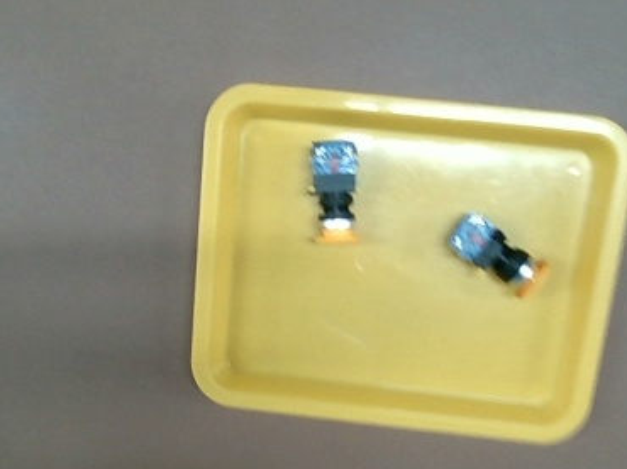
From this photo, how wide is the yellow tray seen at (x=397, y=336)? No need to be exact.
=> 0.33 metres
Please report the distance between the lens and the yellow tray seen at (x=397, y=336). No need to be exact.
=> 0.56 metres
